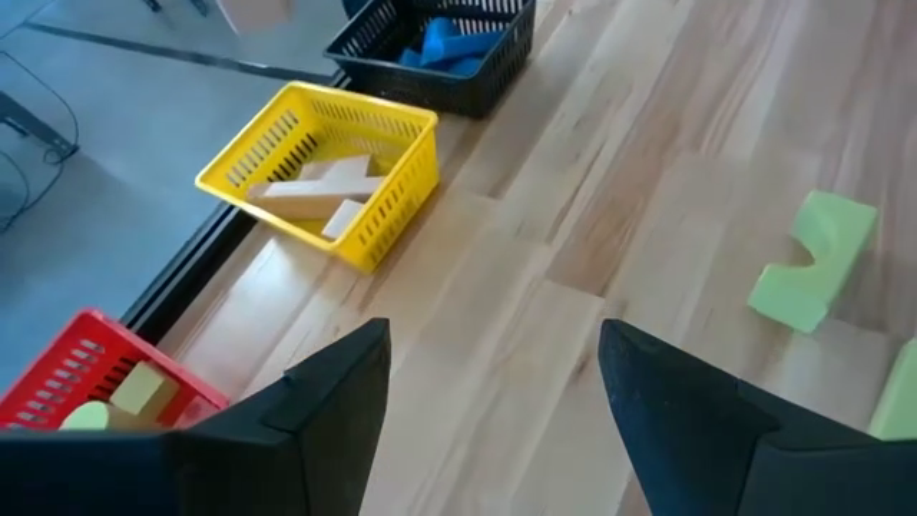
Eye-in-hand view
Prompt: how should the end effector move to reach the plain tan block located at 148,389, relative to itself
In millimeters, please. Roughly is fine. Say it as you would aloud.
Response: Left: two hundred thirteen millimetres / down: one hundred twenty-three millimetres / forward: one hundred fifty-three millimetres

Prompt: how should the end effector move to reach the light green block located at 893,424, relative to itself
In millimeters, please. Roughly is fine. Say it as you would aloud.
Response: Right: one hundred sixty-three millimetres / down: sixty-nine millimetres / forward: fifty-six millimetres

